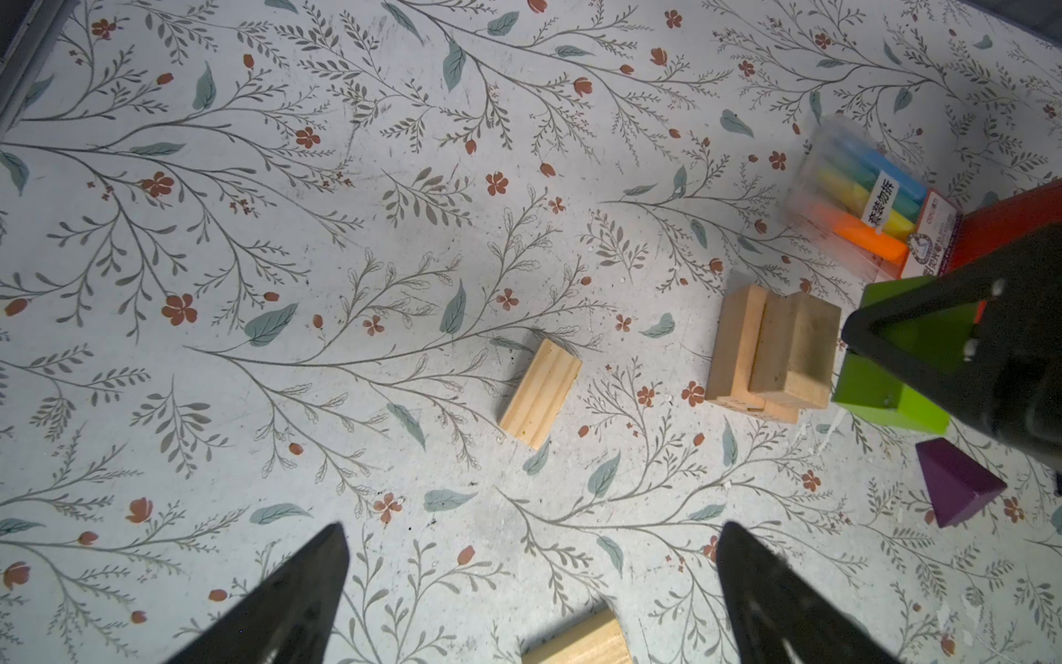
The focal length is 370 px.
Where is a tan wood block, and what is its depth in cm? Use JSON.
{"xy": [555, 367], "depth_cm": 23.8}
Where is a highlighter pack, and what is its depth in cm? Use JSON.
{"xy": [879, 222], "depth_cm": 29.2}
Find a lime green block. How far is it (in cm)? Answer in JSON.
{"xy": [931, 333], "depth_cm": 15.8}
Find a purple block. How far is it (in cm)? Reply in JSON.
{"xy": [964, 487], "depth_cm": 26.2}
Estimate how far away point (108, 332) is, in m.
0.21
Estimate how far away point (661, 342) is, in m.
0.27
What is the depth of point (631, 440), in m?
0.25
